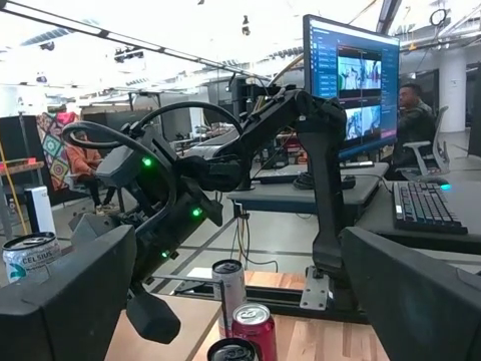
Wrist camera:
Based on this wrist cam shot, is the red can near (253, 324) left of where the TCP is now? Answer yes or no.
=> no
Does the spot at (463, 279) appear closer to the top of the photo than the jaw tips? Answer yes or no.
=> No.
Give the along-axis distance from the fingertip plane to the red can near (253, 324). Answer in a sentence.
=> Along the tool axis, the red can near (253, 324) sits beyond the tool tip by 266 mm.
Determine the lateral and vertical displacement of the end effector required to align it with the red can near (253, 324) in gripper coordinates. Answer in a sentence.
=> Aligning the claw with the red can near (253, 324) in the end effector's frame takes 49 mm to the right and 288 mm down.
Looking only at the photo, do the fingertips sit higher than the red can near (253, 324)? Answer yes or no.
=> Yes.
